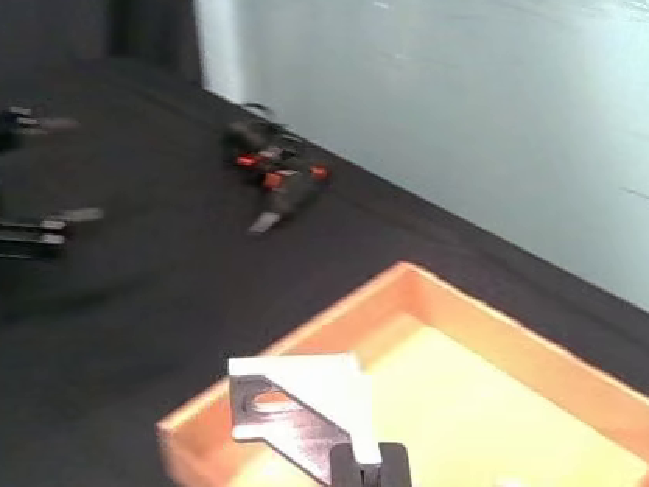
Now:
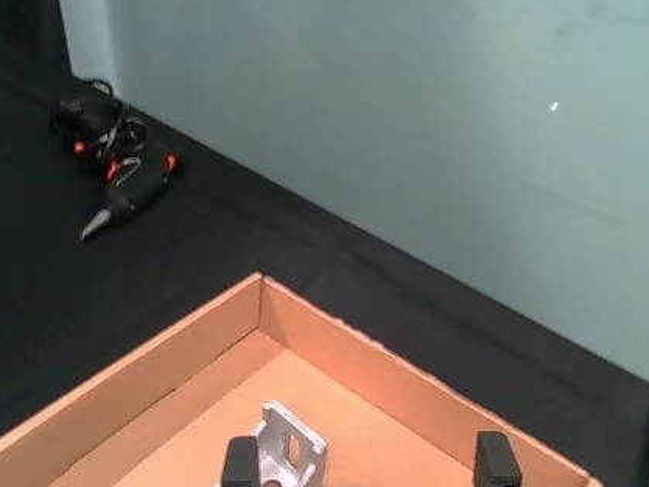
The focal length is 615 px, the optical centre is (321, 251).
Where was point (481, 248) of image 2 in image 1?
[587, 252]
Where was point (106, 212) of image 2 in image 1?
[273, 214]
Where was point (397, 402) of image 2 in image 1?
[526, 368]
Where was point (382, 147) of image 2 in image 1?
[491, 158]
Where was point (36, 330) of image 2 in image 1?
[230, 304]
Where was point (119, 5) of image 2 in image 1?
[246, 32]
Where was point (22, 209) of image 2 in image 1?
[204, 210]
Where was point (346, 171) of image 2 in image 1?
[455, 181]
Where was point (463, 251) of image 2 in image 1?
[568, 255]
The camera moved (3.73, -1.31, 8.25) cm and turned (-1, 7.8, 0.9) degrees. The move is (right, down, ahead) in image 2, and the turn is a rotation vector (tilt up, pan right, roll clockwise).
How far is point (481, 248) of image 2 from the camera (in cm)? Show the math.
In image 1: (587, 252)
Lens distortion: small
Corrected for the turn = (587, 252) rotated by (1, -7.8, -0.9) degrees = (493, 238)
Disparity in x = 493 - 481 = 12 px
Pixels from centre = 493 - 321 = 172 px
Depth = (focal length * move right - pixels from centre * move ahead) / disparity = (615 * 3.73 - 172 * 8.25) / 12 = (2293.95 - 1419) / 12 = 874.95 / 12 = 72.9 cm
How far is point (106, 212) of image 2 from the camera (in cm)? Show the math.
In image 1: (273, 214)
Lens distortion: small
Corrected for the turn = (273, 214) rotated by (1, -7.8, -0.9) degrees = (187, 204)
Disparity in x = 187 - 106 = 81 px
Pixels from centre = 187 - 321 = -134 px
Depth = (focal length * move right - pixels from centre * move ahead) / disparity = (615 * 3.73 - (-134) * 8.25) / 81 = (2293.95 - (-1105.5)) / 81 = 3399.45 / 81 = 42.0 cm
